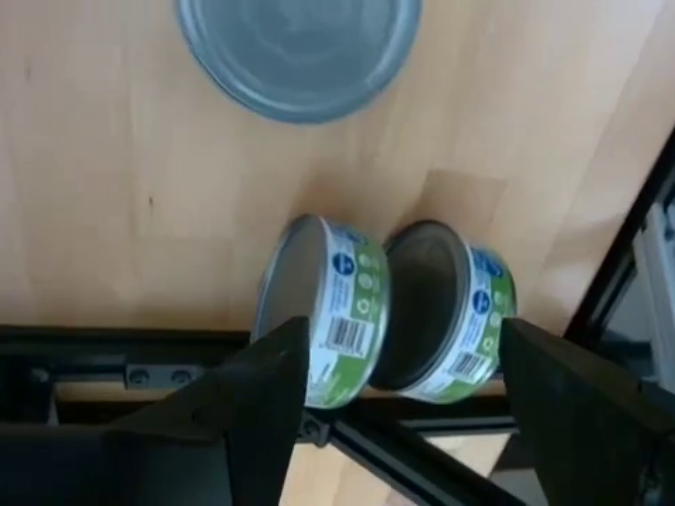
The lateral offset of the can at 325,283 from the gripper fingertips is 2.0 centimeters to the left.
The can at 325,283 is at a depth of 17.7 centimeters.
